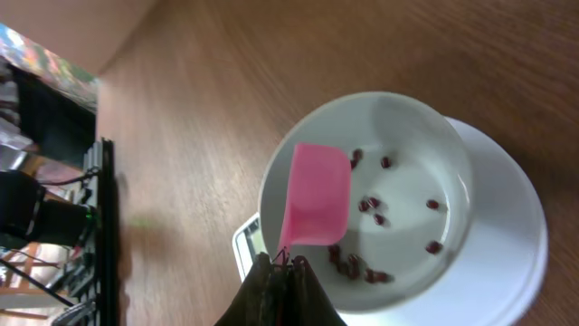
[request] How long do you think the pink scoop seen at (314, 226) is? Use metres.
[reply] About 0.05 m
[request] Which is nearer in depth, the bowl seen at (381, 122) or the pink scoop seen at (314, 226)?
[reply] The pink scoop
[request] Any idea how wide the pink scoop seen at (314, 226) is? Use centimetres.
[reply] About 3 cm
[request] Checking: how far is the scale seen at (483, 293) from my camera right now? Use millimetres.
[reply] About 146 mm
